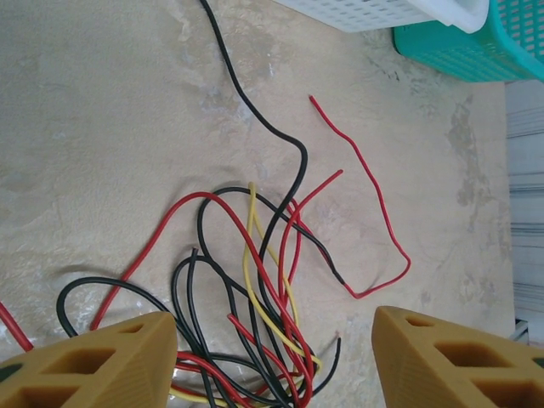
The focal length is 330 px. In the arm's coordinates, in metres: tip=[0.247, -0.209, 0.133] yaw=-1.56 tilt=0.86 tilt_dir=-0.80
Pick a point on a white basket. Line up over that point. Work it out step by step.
White basket: at (350, 16)
Where the gripper would land: (134, 277)
Gap right in the image ≈ 0.140 m
Gap up in the image ≈ 0.193 m
Image right, in the arm's axes = (cos(yaw), sin(yaw)) = (cos(-1.56), sin(-1.56)) = (0.011, -1.000)
Image up, in the arm's axes = (-sin(yaw), cos(yaw)) = (1.000, 0.011)
Move = gap right × image right + gap up × image up = 0.140 × (0.011, -1.000) + 0.193 × (1.000, 0.011) = (0.195, -0.138) m
Goal = tip + move = (0.247, -0.209) + (0.195, -0.138) = (0.442, -0.347) m
Distance to move = √(0.195² + (-0.138)²) = 0.239 m
Lined up to begin with (within 0.02 m)? 0.239 ≥ 0.02, so no
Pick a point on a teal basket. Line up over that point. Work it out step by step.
Teal basket: at (505, 51)
Where the gripper would land: (134, 277)
Gap right in the image ≈ 0.266 m
Gap up in the image ≈ 0.183 m
Image right, in the arm's axes = (cos(yaw), sin(yaw)) = (cos(-1.56), sin(-1.56)) = (0.011, -1.000)
Image up, in the arm's axes = (-sin(yaw), cos(yaw)) = (1.000, 0.011)
Move = gap right × image right + gap up × image up = 0.266 × (0.011, -1.000) + 0.183 × (1.000, 0.011) = (0.186, -0.264) m
Goal = tip + move = (0.247, -0.209) + (0.186, -0.264) = (0.433, -0.473) m
Distance to move = √(0.186² + (-0.264)²) = 0.323 m
Lined up to begin with (within 0.02 m)? 0.323 ≥ 0.02, so no
